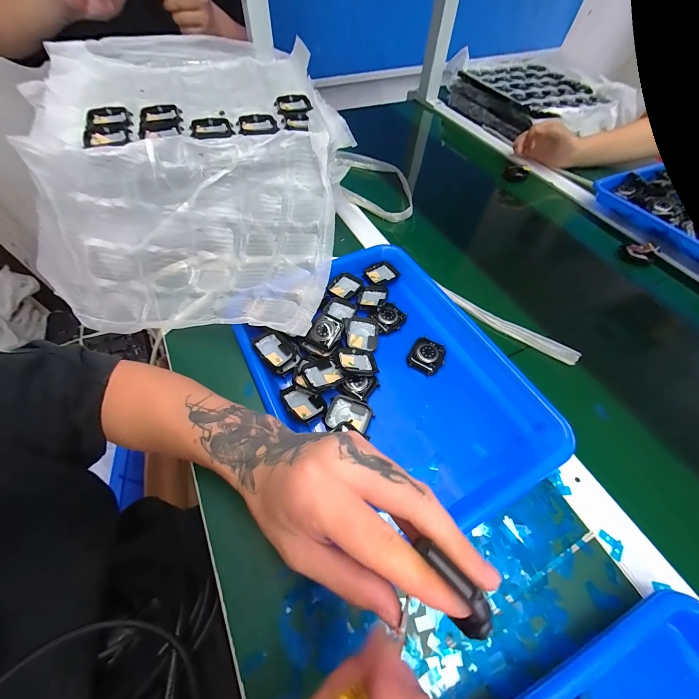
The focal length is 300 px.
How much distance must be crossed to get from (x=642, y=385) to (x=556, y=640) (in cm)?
91.0

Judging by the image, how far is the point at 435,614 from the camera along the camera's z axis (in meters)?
0.23

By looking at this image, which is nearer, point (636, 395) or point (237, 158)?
point (237, 158)

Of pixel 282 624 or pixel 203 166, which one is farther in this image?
pixel 203 166

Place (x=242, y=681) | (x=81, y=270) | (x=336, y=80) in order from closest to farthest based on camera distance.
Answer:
(x=242, y=681)
(x=81, y=270)
(x=336, y=80)

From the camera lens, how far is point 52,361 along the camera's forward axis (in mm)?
250

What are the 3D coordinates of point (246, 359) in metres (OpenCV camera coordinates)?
(-0.110, 0.011, 0.321)

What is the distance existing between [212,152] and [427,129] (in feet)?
2.33

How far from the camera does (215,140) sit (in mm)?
341

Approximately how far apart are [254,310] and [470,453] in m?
0.27

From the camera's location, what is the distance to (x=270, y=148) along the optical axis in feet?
1.18

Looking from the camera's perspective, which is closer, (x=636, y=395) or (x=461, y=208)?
(x=636, y=395)

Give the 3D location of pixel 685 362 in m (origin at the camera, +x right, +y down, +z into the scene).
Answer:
(0.856, 0.033, 0.762)

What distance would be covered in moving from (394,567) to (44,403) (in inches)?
10.98

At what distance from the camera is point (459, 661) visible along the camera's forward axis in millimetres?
217

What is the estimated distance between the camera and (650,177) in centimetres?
54.7

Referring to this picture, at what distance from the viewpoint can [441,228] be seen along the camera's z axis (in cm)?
144.2

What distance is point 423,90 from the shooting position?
75.2 cm

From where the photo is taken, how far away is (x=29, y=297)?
3.165ft

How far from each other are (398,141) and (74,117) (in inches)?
29.99

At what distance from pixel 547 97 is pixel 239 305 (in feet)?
2.60

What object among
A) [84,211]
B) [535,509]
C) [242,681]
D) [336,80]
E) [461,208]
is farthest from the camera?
[461,208]

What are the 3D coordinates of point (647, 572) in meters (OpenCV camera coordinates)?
(0.249, 0.186, 0.249)
